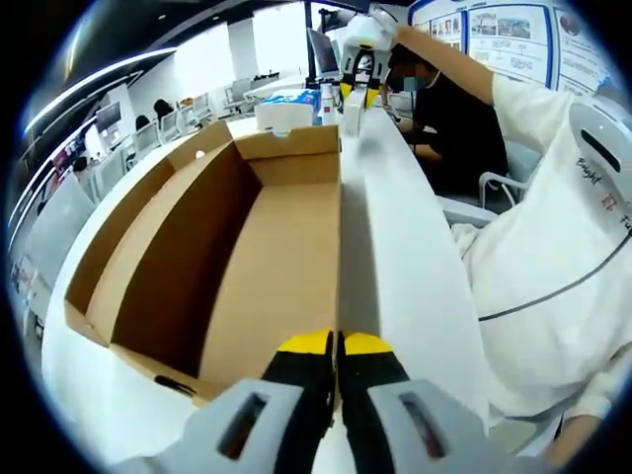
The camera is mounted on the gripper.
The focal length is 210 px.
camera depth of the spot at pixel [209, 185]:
21 cm
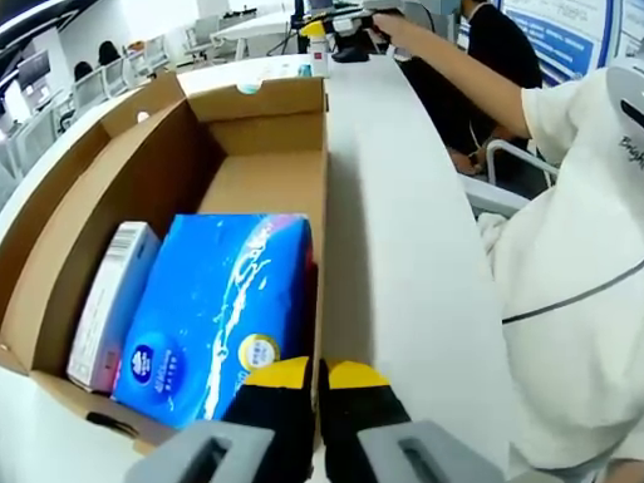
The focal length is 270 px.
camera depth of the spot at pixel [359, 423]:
6 cm
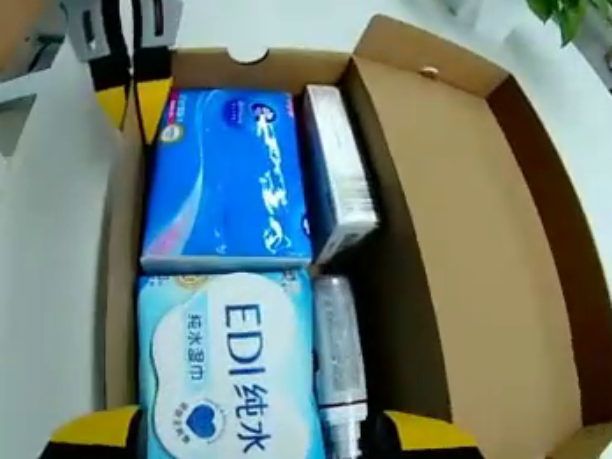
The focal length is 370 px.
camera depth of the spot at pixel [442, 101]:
27 cm
